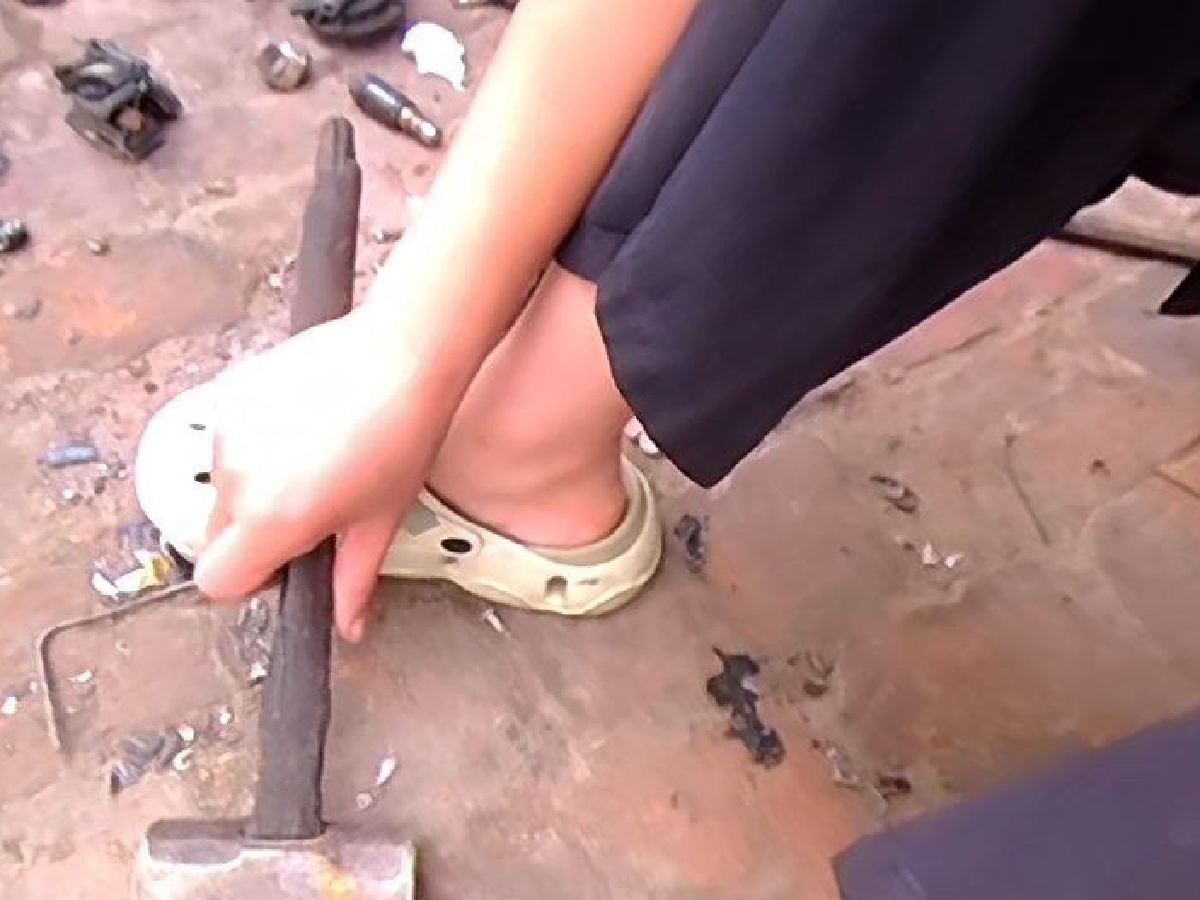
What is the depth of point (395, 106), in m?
0.73
